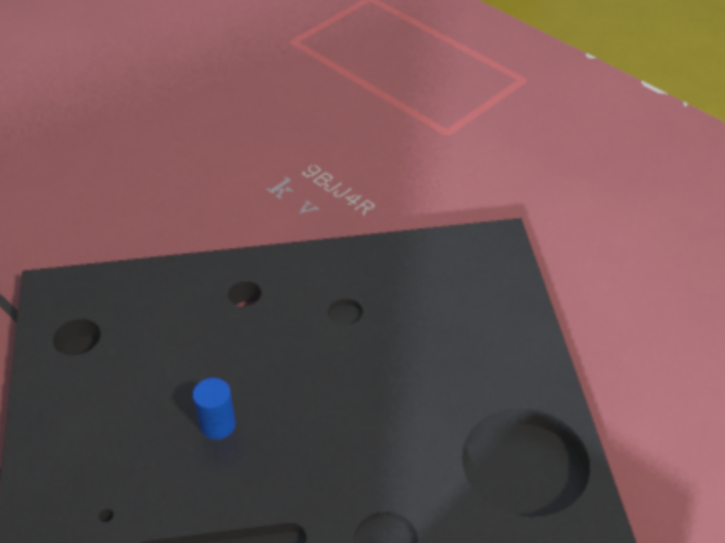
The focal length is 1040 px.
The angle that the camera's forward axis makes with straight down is 43°.
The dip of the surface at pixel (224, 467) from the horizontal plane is 0°.
